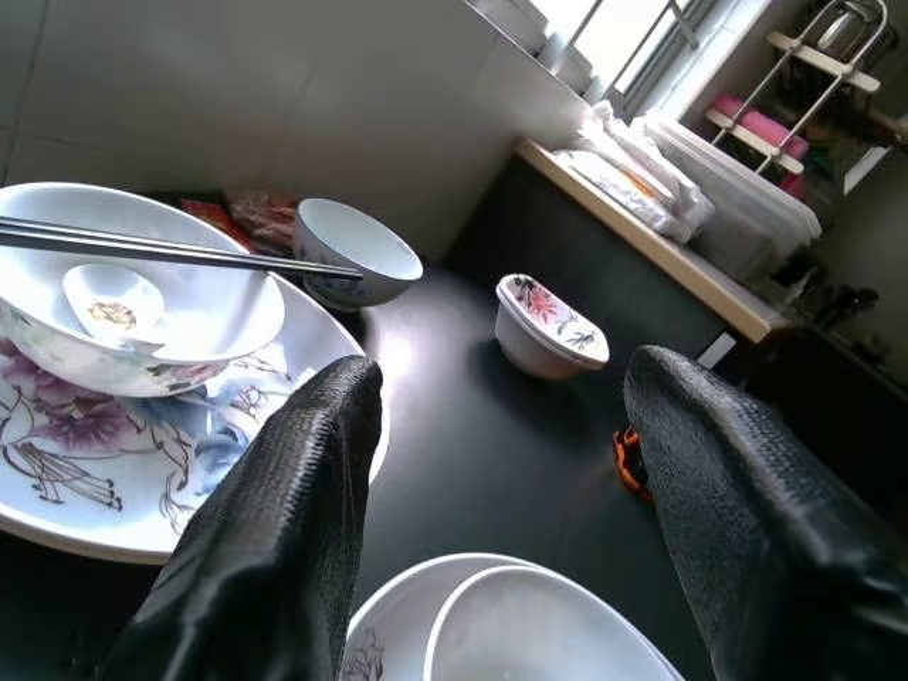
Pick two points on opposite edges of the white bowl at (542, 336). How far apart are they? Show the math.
Actual size ≈ 10.3 cm
Opposite edges: (499, 303), (587, 370)
Size in the image = √((587 − 499)² + (370 − 303)²) = 111 px
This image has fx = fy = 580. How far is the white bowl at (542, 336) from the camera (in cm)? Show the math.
Distance = focal length × actual size / size in the image = 580 × 10.3 / 111 = 53.8 cm
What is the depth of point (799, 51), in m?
1.020
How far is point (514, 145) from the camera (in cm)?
80.0
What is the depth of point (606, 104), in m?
0.863
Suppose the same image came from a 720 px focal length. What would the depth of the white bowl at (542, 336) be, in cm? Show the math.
Distance = focal length × actual size / size in the image = 720 × 10.3 / 111 = 66.8 cm
